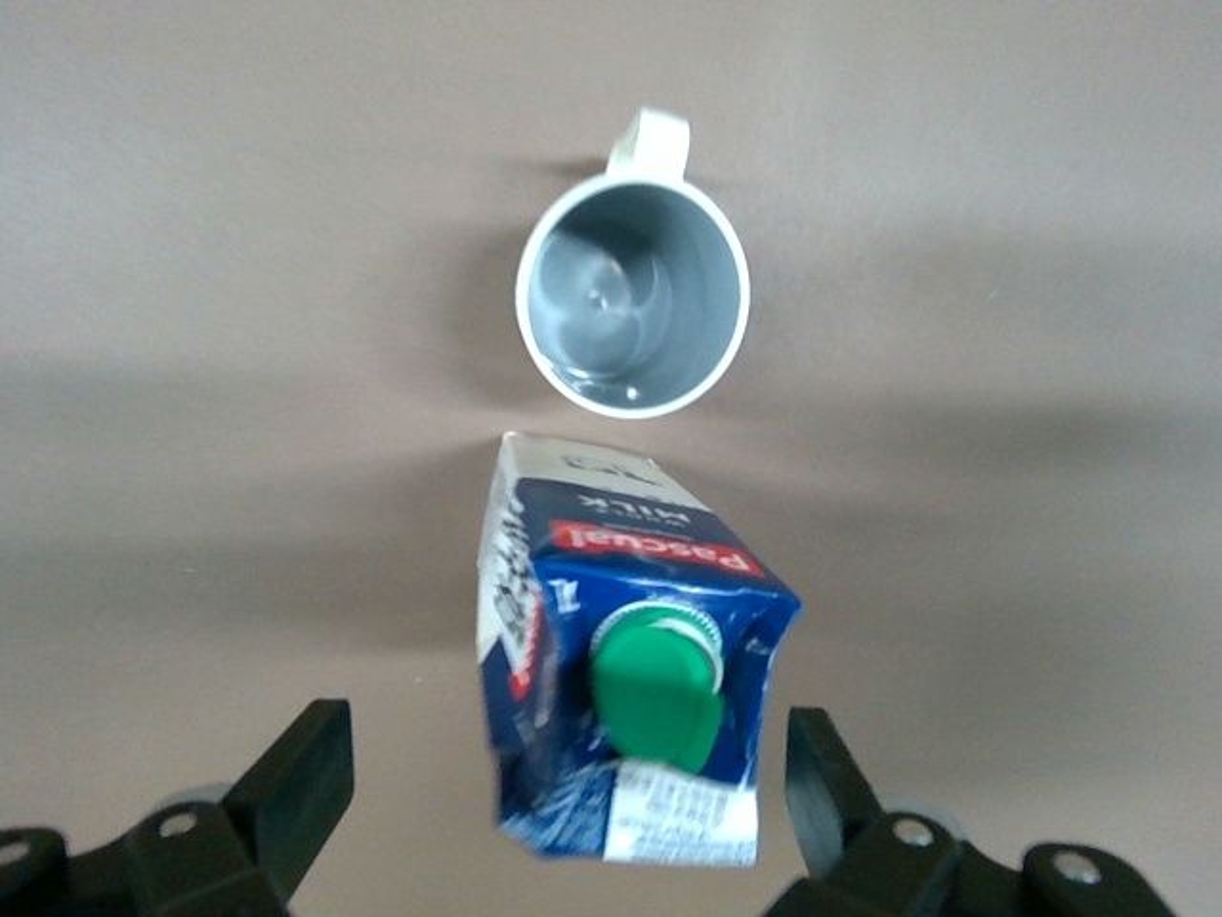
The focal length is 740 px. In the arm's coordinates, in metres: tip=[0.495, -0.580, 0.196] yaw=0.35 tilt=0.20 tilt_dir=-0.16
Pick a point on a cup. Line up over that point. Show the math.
Cup: at (634, 285)
Going straight down, the gripper lands at: (567, 732)
Gap right in the picture ~ 0.055 m
Gap up in the picture ~ 0.111 m
Picture right, in the arm's axes = (cos(yaw), sin(yaw)) = (cos(0.35), sin(0.35)) = (0.939, 0.343)
Picture up, in the arm's axes = (-sin(yaw), cos(yaw)) = (-0.343, 0.939)
Move = gap right * picture right + gap up * picture up = 0.055 * (0.939, 0.343) + 0.111 * (-0.343, 0.939) = (0.014, 0.123) m
Target = tip + move = (0.495, -0.580) + (0.014, 0.123) = (0.509, -0.457) m
Length of the move = sqrt(0.014**2 + 0.123**2) = 0.124 m
Already lined up (within 0.02 m)? 0.124 >= 0.02, so no
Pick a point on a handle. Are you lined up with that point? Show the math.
Handle: at (652, 151)
Going straight down, the gripper lands at: (567, 732)
Gap right in the picture ~ 0.045 m
Gap up in the picture ~ 0.151 m
Picture right, in the arm's axes = (cos(yaw), sin(yaw)) = (cos(0.35), sin(0.35)) = (0.939, 0.343)
Picture up, in the arm's axes = (-sin(yaw), cos(yaw)) = (-0.343, 0.939)
Move = gap right * picture right + gap up * picture up = 0.045 * (0.939, 0.343) + 0.151 * (-0.343, 0.939) = (-0.010, 0.157) m
Target = tip + move = (0.495, -0.580) + (-0.010, 0.157) = (0.485, -0.423) m
Length of the move = sqrt((-0.010)**2 + 0.157**2) = 0.157 m
Lined up (within 0.02 m)? 0.157 >= 0.02, so no
